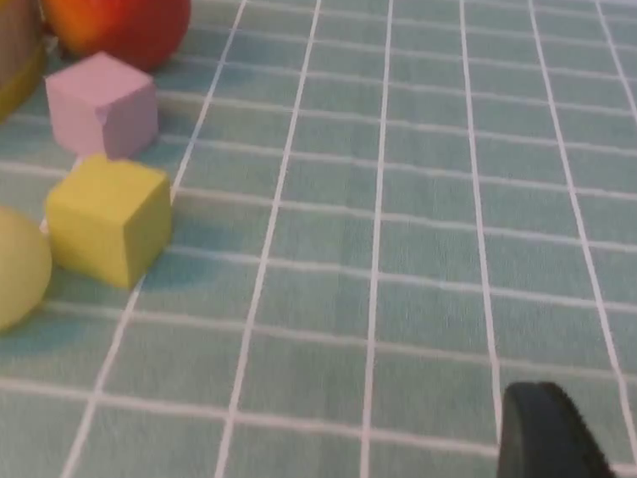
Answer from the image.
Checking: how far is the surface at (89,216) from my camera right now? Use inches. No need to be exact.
about 11 in
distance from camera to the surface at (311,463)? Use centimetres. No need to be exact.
about 26 cm
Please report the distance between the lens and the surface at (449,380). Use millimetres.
about 289 mm
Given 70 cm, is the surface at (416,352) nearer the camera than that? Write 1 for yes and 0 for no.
1
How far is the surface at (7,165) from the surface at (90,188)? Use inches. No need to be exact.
about 3 in
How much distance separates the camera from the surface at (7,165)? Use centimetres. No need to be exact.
about 36 cm
